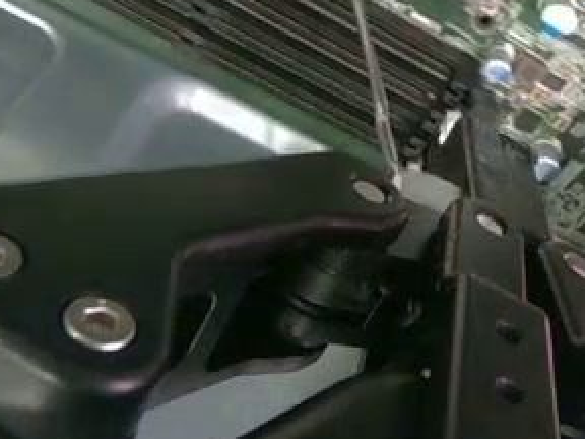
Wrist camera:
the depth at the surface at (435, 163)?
about 150 mm
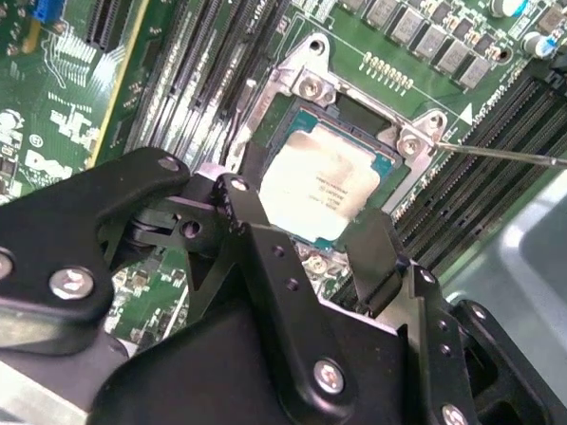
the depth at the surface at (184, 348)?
about 62 mm
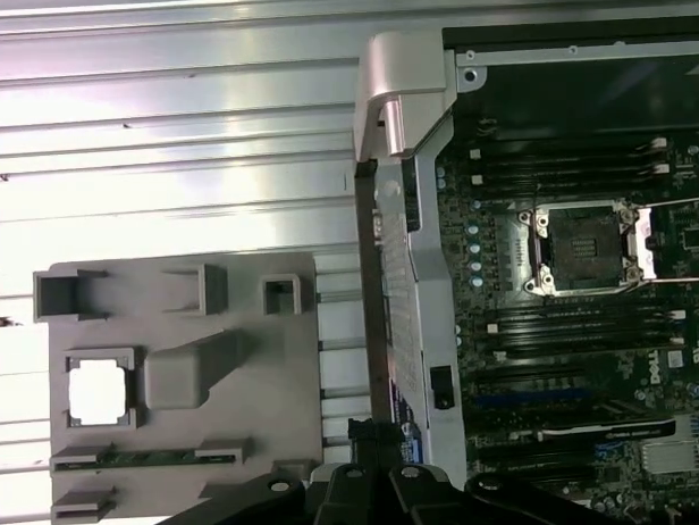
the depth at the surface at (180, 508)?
about 354 mm
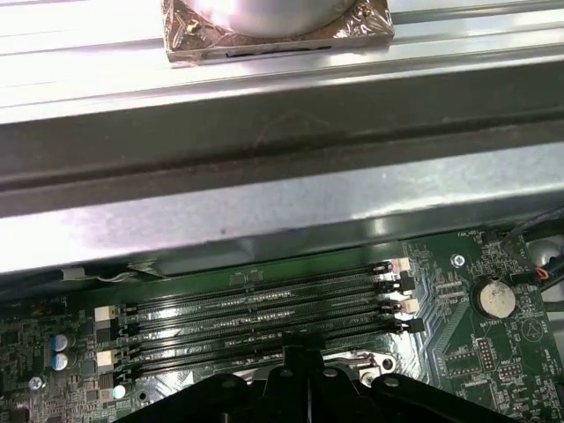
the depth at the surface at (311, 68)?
about 244 mm
